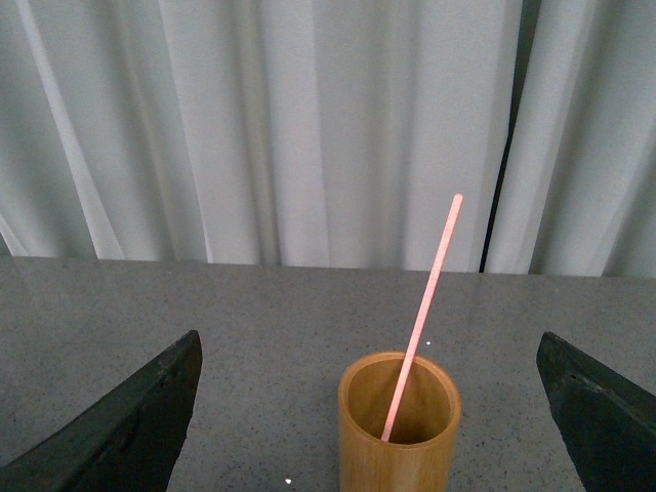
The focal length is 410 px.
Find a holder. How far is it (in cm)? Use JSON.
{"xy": [399, 436], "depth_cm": 33.0}
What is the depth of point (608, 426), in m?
0.077
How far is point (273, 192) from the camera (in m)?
0.634
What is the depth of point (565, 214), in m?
0.609
